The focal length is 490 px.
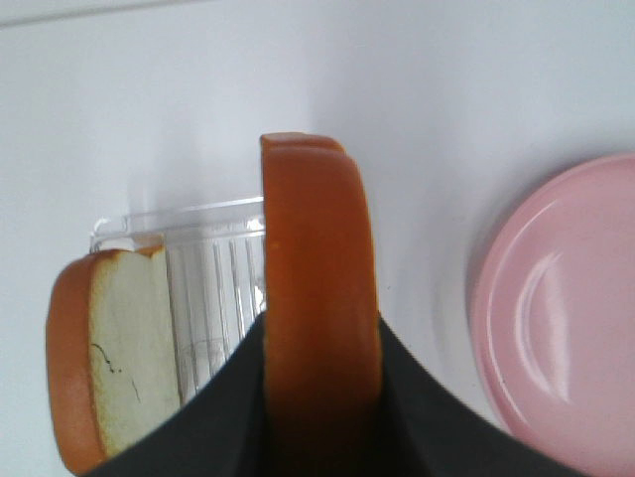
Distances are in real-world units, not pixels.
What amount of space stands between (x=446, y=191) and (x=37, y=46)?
300mm

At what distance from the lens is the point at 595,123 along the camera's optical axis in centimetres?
32.5

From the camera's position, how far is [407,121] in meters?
0.331

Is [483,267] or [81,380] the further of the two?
[483,267]

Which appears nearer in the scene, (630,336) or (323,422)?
(323,422)

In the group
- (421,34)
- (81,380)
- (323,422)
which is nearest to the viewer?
(323,422)

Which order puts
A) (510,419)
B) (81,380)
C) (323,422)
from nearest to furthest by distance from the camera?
(323,422) → (81,380) → (510,419)

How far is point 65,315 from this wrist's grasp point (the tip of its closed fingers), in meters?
0.132

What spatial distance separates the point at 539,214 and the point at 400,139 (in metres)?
0.101

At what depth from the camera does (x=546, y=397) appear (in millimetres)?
315

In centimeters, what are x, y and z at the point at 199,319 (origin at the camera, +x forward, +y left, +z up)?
(33.4, 7.9, -7.0)

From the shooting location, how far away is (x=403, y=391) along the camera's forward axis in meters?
0.081

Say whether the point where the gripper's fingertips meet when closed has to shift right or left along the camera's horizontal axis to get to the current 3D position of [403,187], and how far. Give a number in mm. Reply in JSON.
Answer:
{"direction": "right", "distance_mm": 60}

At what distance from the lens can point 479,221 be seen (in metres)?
0.328

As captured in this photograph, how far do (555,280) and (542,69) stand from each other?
5.47 inches

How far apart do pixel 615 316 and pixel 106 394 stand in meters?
0.295

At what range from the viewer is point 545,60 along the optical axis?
32.7cm

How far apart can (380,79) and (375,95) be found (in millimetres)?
12

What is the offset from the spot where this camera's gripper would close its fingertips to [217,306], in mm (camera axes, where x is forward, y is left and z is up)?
(213, 66, -29)

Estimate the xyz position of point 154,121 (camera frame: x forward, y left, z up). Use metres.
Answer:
(0.339, 0.111, 0.066)

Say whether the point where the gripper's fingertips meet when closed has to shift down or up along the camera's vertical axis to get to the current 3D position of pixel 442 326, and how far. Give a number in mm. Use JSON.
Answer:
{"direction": "down", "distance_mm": 41}

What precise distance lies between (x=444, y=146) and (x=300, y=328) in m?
0.272

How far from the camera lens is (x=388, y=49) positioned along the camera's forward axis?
332 millimetres

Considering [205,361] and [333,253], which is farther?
[205,361]

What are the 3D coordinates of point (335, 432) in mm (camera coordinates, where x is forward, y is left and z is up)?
(81, -3, -36)

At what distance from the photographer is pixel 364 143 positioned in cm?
33.2

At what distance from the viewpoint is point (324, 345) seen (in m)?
0.082
